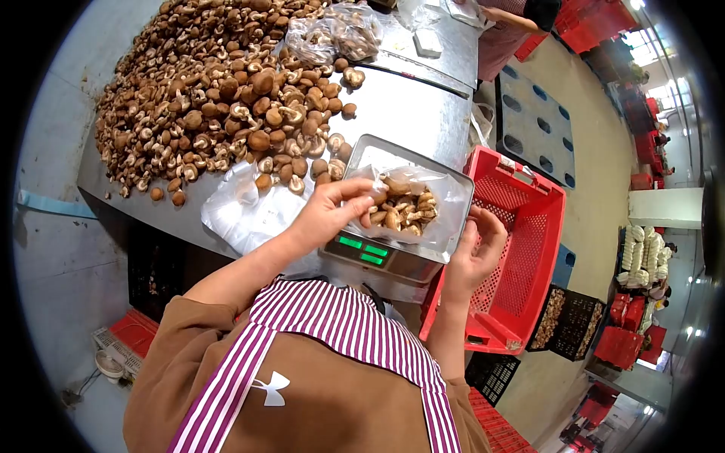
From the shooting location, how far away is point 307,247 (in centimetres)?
29.3

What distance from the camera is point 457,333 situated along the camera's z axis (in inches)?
12.86

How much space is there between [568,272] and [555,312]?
2.468ft

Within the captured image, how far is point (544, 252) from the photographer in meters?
0.676

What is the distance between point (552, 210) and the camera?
0.674 meters

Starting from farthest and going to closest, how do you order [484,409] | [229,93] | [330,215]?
[484,409] > [229,93] > [330,215]

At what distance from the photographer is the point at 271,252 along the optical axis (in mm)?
293

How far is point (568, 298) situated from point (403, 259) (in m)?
1.932

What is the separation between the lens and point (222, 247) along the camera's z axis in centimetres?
56.1

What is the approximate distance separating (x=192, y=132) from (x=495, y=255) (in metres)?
0.807

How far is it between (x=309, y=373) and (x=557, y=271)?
2.547 meters

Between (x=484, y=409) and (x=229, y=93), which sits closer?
(x=229, y=93)

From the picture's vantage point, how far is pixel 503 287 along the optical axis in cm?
87.3

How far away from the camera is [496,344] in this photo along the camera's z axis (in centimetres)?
63.2

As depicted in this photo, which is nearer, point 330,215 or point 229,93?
point 330,215

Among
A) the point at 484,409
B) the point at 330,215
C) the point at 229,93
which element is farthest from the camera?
the point at 484,409

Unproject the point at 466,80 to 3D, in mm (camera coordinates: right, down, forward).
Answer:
(373, -548, 691)

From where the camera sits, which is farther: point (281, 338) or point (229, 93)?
point (229, 93)

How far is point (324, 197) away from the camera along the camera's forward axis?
0.292 m

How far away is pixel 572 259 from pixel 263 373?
2.859 m

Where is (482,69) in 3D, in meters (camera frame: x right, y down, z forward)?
(0.757, -1.031, 1.136)

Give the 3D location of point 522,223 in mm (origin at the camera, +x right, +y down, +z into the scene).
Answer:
(682, -10, 859)

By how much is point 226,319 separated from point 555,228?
3.172 ft
